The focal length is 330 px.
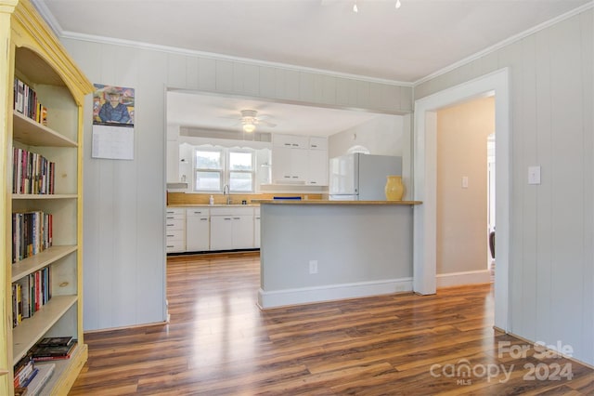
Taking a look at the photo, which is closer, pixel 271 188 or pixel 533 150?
pixel 533 150

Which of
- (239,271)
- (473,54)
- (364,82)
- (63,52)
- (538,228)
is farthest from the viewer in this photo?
(239,271)

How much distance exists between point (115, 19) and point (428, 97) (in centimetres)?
279

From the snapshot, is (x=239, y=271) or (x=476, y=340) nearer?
(x=476, y=340)

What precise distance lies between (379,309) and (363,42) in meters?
2.28

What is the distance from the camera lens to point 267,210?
9.88ft

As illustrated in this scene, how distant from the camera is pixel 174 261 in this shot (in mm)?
5160

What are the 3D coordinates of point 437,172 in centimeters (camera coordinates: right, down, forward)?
(157, -29, 366)

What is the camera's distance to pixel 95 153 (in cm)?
246

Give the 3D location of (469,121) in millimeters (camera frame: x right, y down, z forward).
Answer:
(2007, -893, 3809)

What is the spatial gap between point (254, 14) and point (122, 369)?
2361 millimetres

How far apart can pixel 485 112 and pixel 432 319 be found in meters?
2.58

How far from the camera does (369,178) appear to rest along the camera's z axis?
3.93m

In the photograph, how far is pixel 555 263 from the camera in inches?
86.2

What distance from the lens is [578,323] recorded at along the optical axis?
6.75ft

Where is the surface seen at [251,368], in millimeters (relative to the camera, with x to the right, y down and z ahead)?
(-274, 1014, 1945)

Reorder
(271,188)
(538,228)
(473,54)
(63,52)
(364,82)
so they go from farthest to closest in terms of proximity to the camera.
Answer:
(271,188) → (364,82) → (473,54) → (538,228) → (63,52)

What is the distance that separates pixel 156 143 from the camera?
2.61 metres

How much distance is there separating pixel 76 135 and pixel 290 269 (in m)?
1.99

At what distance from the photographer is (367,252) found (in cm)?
338

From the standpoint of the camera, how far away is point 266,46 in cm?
262

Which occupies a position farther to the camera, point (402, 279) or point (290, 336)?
point (402, 279)

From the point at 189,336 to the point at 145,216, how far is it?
98cm
